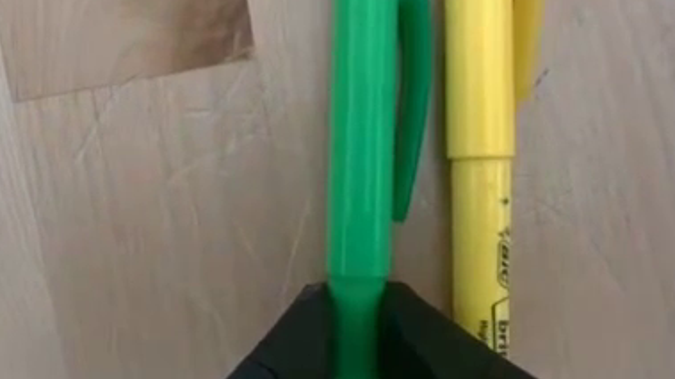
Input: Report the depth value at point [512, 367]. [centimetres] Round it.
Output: About 7 cm
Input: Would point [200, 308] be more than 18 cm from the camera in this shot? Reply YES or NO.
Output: NO
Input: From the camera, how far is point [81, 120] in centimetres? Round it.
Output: About 8 cm
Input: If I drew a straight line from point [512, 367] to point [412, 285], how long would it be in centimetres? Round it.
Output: About 2 cm
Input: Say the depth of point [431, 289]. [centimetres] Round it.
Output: About 9 cm
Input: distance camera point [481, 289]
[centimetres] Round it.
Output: About 9 cm
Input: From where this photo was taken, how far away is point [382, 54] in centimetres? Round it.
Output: About 8 cm
